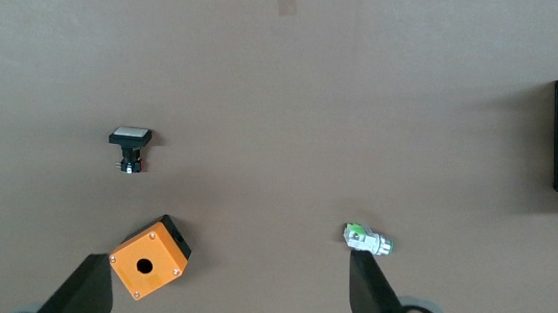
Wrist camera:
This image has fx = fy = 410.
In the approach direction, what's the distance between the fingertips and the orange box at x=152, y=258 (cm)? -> 35.4 cm.
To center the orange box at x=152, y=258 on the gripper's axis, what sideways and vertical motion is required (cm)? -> Left by 13.0 cm and down by 16.7 cm.
